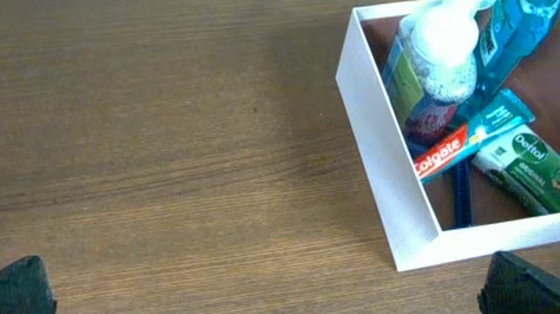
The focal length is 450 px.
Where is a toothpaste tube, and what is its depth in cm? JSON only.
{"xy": [516, 159], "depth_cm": 36.4}
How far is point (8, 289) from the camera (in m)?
0.080
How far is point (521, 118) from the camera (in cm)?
37.4
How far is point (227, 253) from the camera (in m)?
0.347
